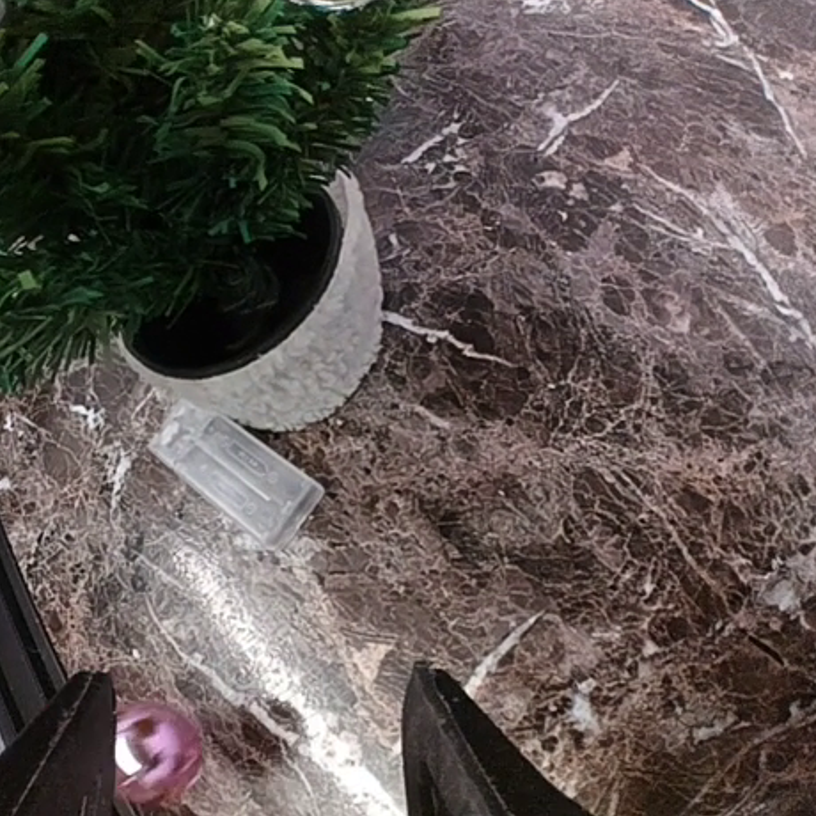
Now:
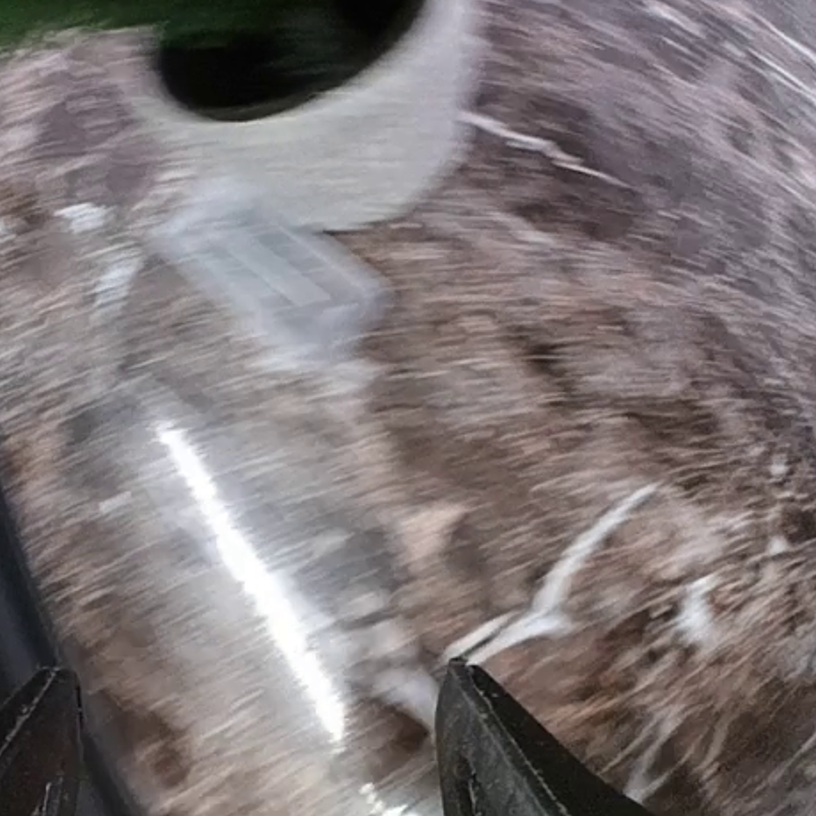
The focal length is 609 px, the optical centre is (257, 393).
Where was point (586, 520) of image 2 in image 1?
[490, 645]
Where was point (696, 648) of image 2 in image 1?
[586, 734]
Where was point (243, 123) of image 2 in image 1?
[202, 381]
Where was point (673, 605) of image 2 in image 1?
[564, 703]
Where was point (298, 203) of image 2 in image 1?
[256, 417]
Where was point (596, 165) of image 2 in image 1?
[495, 351]
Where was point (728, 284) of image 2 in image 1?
[603, 440]
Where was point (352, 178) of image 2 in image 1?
[292, 400]
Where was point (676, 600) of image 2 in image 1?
[566, 698]
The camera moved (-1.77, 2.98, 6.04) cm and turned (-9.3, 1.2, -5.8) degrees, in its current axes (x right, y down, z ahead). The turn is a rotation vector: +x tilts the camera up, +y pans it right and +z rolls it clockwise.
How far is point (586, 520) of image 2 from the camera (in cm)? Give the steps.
In image 1: (490, 645)
Lens distortion: too large to triangulate
Depth by eye ≈ 14.2 cm
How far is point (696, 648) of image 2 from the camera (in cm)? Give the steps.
In image 1: (586, 734)
Lens distortion: too large to triangulate
Depth by eye ≈ 11.9 cm
